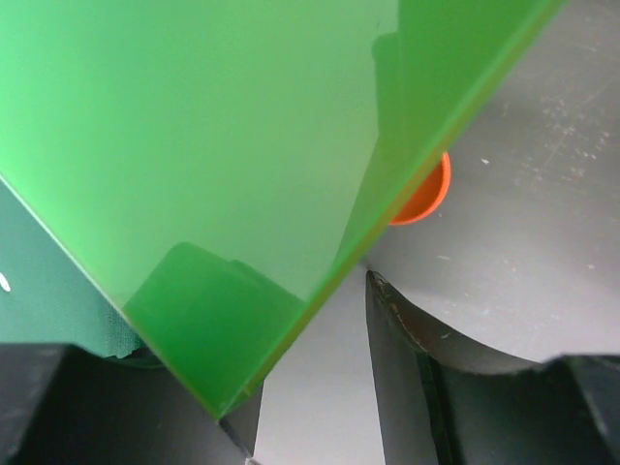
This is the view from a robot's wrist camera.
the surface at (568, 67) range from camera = 0.101 meters
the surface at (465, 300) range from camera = 0.140 meters
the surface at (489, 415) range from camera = 0.049 meters
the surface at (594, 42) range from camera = 0.097 meters
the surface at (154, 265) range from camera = 0.084 meters
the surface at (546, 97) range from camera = 0.105 meters
